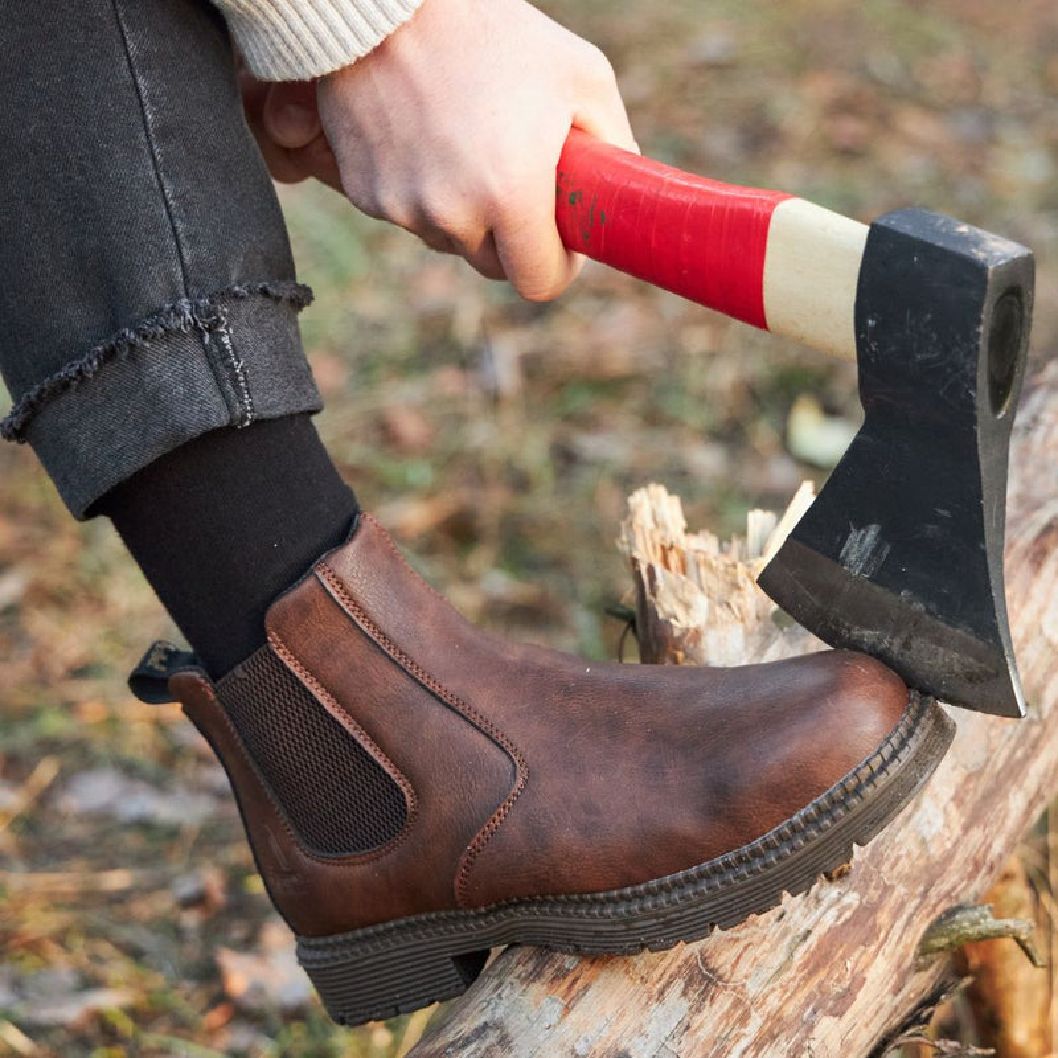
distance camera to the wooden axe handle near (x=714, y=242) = 78 centimetres
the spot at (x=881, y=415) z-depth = 76 centimetres
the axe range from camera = 74 centimetres
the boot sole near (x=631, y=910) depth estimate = 81 centimetres
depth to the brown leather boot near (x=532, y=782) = 83 centimetres
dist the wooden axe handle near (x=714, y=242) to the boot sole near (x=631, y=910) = 27 centimetres
